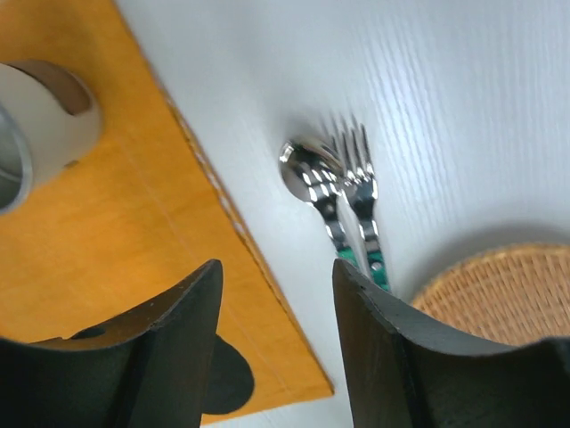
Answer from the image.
So if the arm pushes the gripper 0.04 meters forward, do the fingertips end up past the cup located at (50, 113) or not?
A. No
B. Yes
=> A.
Which side of the image would the cup located at (50, 113) move toward on its way to the matching fork located at (351, 144), the left or the right?
A. left
B. right
=> B.
Determine whether the metal spoon located at (312, 168) must be displaced right or left in the image frame to align with the gripper.
A. right
B. left
=> B.
Does 0.044 meters of forward motion undershoot the metal spoon located at (312, 168), in terms of where the gripper's fingertips end up?
A. Yes
B. No
=> A.
Say the robot moves its gripper 0.2 meters forward in the direction it's pointing. Would the fingertips end up short of where they'd be level with the matching fork located at (351, 144)?
A. No
B. Yes
=> A.
